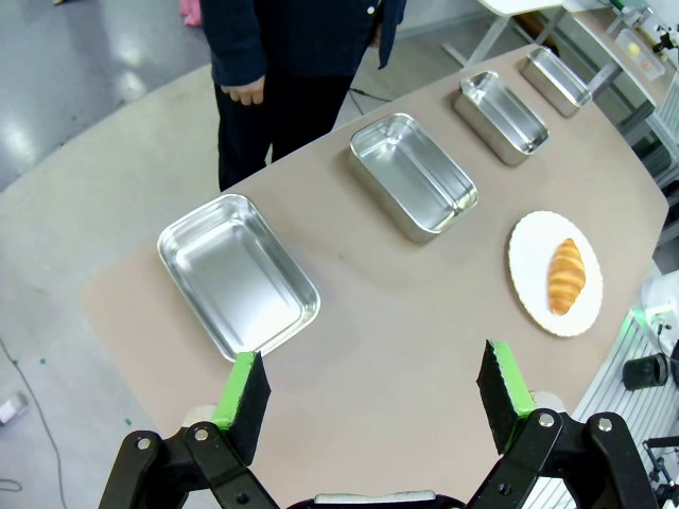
- deeper object, point (504, 153) vs point (83, 223): point (83, 223)
- point (141, 220) observed depth: 1.364m
- viewer distance to point (231, 77): 0.604m
- d(point (255, 85), point (231, 77)): 0.049m
- closer to viewer point (255, 85) vs point (133, 462): point (133, 462)
- point (316, 436) z-depth: 0.424m
- range point (83, 223) to point (504, 153): 1.484m
